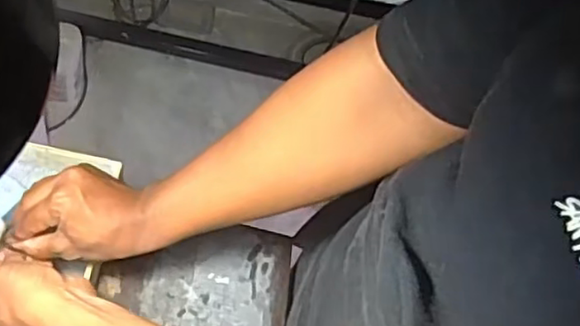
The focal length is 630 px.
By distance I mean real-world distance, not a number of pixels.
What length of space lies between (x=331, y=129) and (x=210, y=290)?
300mm

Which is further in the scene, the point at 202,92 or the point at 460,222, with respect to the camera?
the point at 202,92

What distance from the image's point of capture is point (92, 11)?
5.857ft

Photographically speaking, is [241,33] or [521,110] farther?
[241,33]

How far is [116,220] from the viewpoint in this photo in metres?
0.526

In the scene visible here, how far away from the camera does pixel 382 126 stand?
1.454 ft

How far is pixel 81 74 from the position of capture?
147.9 cm

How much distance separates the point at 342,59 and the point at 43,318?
0.965 feet

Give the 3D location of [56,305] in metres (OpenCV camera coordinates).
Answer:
(-0.178, 0.111, 0.473)

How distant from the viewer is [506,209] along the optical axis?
34.1 centimetres

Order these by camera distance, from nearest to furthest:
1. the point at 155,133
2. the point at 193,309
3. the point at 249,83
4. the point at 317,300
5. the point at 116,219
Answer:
the point at 317,300 → the point at 116,219 → the point at 193,309 → the point at 155,133 → the point at 249,83

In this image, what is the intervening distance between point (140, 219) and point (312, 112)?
0.182 meters

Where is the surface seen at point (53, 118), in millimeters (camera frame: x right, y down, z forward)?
(-598, -110, 1531)

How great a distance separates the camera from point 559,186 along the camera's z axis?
323mm

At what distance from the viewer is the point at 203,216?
0.512 meters

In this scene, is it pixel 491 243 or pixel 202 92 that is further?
pixel 202 92

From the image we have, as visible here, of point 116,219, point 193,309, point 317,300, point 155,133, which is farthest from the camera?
point 155,133

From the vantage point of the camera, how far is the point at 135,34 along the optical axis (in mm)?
1501

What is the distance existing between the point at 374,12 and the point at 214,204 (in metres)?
0.551

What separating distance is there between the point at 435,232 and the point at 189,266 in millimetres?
374

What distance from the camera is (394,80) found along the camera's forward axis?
428 mm

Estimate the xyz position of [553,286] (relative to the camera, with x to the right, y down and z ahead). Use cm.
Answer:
(11.1, 5.3, 31.6)

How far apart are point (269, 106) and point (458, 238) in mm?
174
